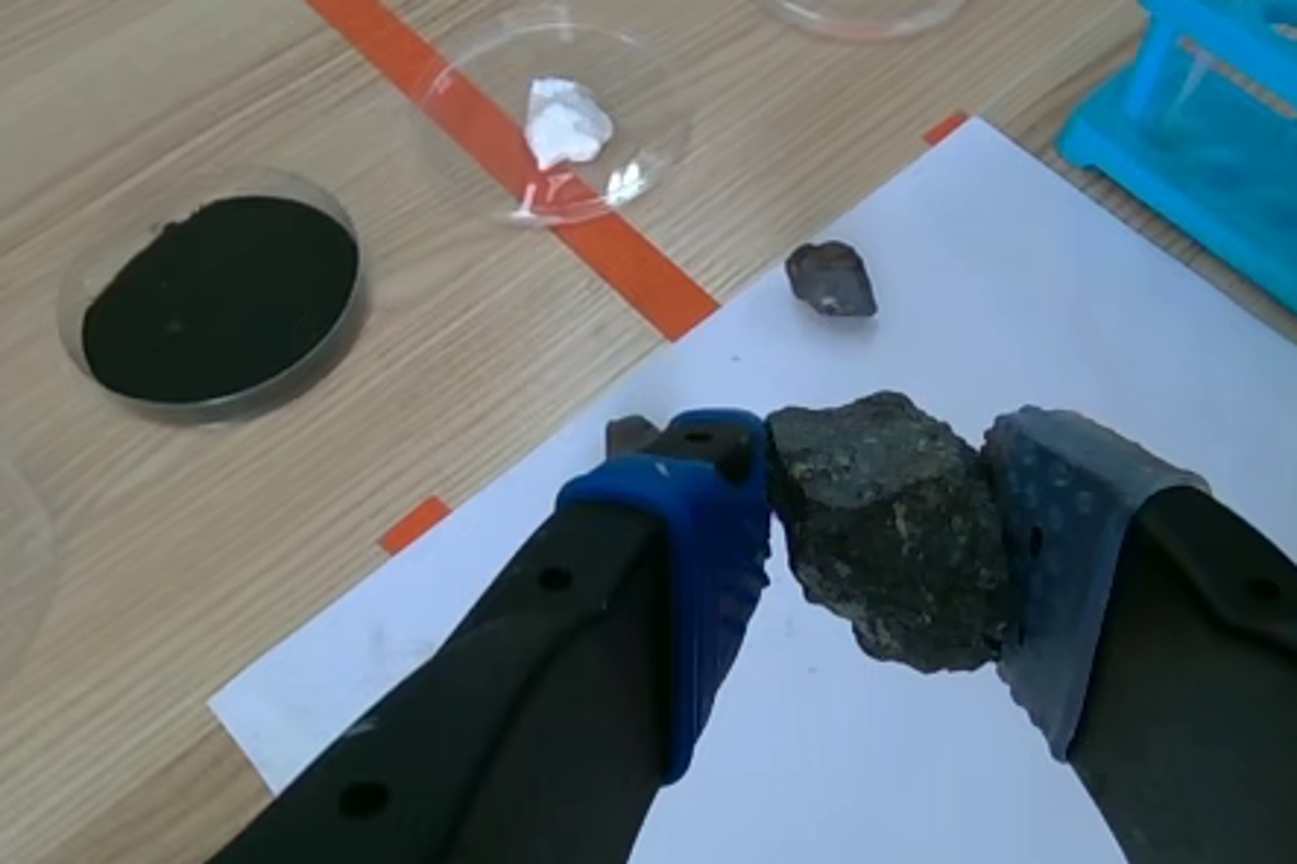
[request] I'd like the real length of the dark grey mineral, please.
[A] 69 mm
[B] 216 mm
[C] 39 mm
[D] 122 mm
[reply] [C] 39 mm
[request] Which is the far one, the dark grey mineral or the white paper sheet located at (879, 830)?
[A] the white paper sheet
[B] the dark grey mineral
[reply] [A] the white paper sheet
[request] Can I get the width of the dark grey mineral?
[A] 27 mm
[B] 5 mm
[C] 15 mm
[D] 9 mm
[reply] [A] 27 mm
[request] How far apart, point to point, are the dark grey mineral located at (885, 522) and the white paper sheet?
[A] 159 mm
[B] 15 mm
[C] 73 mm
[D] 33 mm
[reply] [A] 159 mm
